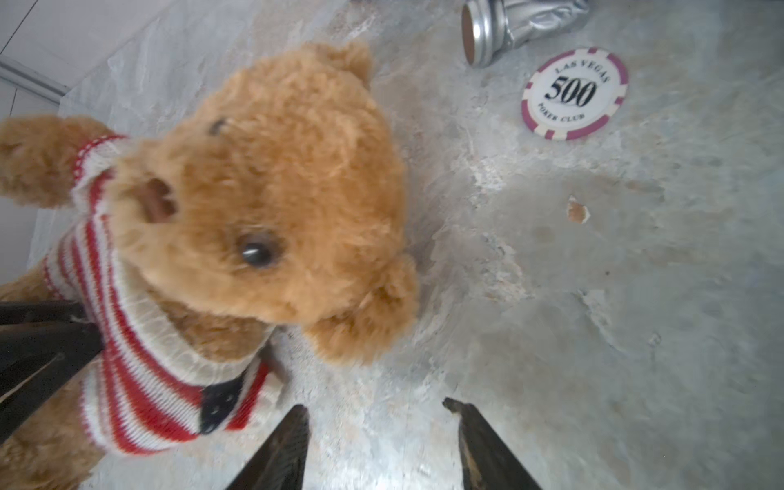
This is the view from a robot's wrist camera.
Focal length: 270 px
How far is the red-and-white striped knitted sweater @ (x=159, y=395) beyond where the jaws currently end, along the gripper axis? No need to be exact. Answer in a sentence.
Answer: Measured along the approach axis, the fingertips are short of the red-and-white striped knitted sweater by 0.03 m.
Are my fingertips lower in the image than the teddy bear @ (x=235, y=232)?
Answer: Yes.
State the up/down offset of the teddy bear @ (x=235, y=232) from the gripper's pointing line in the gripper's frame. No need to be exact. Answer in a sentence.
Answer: In the wrist camera image, the vertical offset of the teddy bear from the gripper's pointing line is 0.05 m up.
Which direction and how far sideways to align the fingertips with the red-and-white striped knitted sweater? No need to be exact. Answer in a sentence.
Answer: The lateral offset of the red-and-white striped knitted sweater from the gripper fingertips is 0.10 m left.
